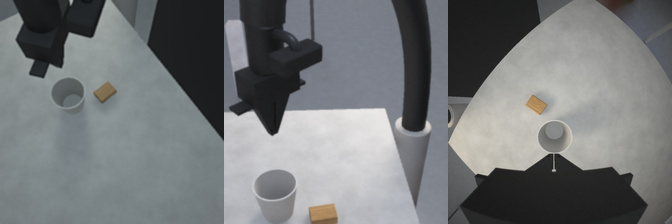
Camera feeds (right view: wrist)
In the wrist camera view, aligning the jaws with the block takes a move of 4.8 cm left and 7.1 cm up.
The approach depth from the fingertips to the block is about 17.4 cm.
